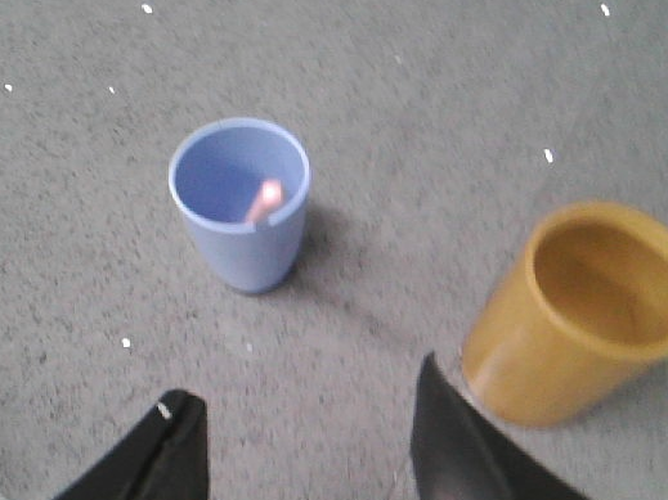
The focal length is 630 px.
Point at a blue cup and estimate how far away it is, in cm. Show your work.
Pixel: (219, 166)
Edges: (188, 230), (310, 173)
Apparent size = sqrt((310 - 188)^2 + (230 - 173)^2) = 135 px
True size ≈ 7.5 cm
Depth = focal length * true size / apparent size = 630 * 7.5 / 135 = 35.0 cm
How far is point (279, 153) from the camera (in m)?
0.376
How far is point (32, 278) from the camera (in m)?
0.442
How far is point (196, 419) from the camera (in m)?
0.099
